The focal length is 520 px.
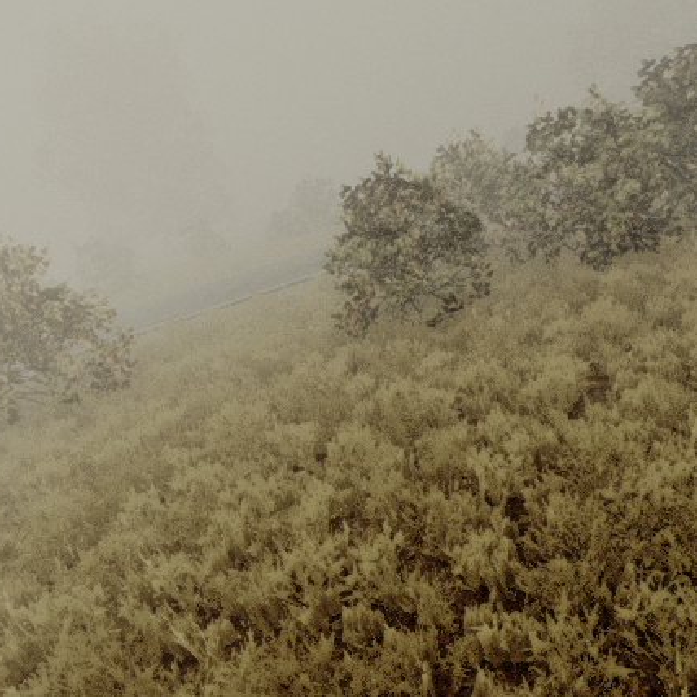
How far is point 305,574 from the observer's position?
13.3ft

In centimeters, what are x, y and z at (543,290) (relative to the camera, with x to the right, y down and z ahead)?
(325, -95, 878)

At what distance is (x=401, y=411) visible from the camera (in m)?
6.43

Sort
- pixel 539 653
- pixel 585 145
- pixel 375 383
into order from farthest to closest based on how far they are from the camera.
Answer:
1. pixel 585 145
2. pixel 375 383
3. pixel 539 653

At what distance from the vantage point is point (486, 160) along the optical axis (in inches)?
480

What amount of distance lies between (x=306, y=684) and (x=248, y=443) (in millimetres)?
3937

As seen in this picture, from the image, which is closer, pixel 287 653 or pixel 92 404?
pixel 287 653

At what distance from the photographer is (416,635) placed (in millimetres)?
3538

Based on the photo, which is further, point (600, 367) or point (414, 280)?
point (414, 280)

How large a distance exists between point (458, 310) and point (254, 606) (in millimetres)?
5972

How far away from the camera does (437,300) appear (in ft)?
34.4

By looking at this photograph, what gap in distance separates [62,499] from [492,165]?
1087 cm

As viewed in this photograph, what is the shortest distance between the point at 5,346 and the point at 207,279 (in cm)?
1773

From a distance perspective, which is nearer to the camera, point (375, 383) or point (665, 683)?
point (665, 683)

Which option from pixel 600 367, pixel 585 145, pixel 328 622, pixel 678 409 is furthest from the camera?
pixel 585 145

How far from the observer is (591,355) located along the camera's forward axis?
675 centimetres

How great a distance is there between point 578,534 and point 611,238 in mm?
6849

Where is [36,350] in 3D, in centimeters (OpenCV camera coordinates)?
(-611, 6, 1013)

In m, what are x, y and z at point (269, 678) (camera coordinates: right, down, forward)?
(-0.46, 1.93, 2.98)

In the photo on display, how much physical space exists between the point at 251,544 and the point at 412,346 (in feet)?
12.2

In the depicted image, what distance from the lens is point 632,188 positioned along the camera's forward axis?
8573 millimetres

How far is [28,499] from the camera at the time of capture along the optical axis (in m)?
7.07

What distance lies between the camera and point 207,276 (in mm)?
27158
